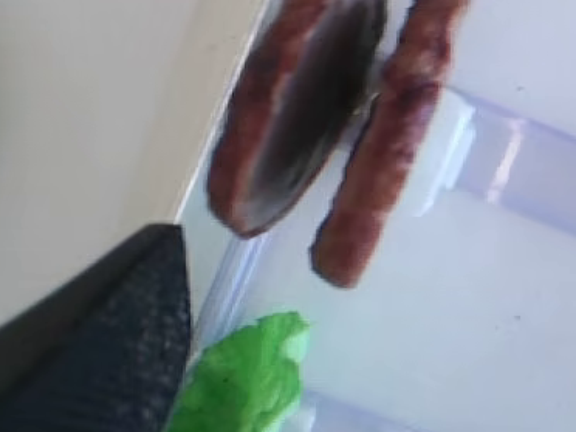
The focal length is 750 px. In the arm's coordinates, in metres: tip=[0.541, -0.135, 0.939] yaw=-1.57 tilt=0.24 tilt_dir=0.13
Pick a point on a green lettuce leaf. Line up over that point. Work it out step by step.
Green lettuce leaf: at (236, 401)
Going straight down, the gripper lands at: (404, 188)
Error right in the image ≈ -0.059 m
Error up in the image ≈ -0.094 m
Image right, in the arm's axes = (cos(yaw), sin(yaw)) = (cos(-1.57), sin(-1.57)) = (0.001, -1.000)
Image up, in the arm's axes = (-sin(yaw), cos(yaw)) = (1.000, 0.001)
Move = error right × image right + error up × image up = -0.059 × (0.001, -1.000) + (-0.094) × (1.000, 0.001) = (-0.094, 0.059) m
Goal = tip + move = (0.541, -0.135) + (-0.094, 0.059) = (0.447, -0.076) m
Distance to move = √((-0.094)² + 0.059²) = 0.111 m
Lined up already (within 0.02 m)? 0.111 ≥ 0.02, so no
